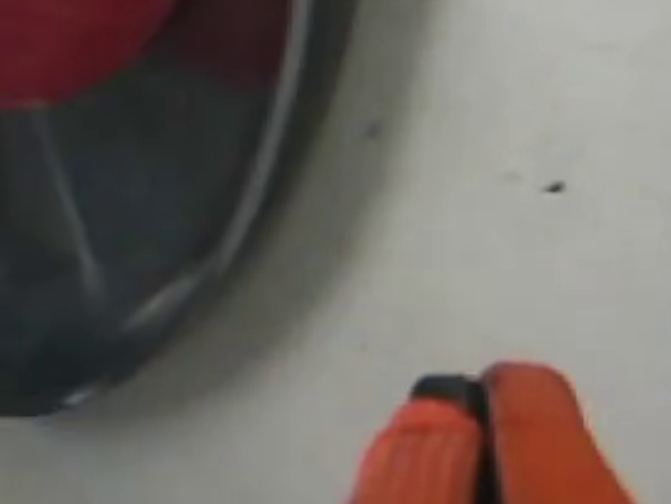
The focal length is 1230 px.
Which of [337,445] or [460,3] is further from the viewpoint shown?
[337,445]

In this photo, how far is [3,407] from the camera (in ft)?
0.959

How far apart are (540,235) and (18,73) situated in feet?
0.313

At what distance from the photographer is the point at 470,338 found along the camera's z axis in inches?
8.24

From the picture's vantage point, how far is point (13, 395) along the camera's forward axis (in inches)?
11.47

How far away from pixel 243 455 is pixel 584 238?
4.01 inches

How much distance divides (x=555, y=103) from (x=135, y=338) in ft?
0.363

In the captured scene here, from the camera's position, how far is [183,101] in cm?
25.0

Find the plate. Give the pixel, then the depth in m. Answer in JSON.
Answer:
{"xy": [150, 240], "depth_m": 0.262}

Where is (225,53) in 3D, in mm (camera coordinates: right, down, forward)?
(-21, -38, 237)

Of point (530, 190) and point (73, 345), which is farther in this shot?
point (73, 345)

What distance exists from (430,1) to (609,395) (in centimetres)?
7.0

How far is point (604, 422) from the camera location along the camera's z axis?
0.192 meters

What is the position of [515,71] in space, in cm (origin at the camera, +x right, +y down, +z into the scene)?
(2.8, -2.9, 19.1)

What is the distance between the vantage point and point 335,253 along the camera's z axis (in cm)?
22.9

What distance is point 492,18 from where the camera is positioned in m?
0.193

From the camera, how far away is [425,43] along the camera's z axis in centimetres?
20.4

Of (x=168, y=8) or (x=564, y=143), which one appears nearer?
(x=564, y=143)
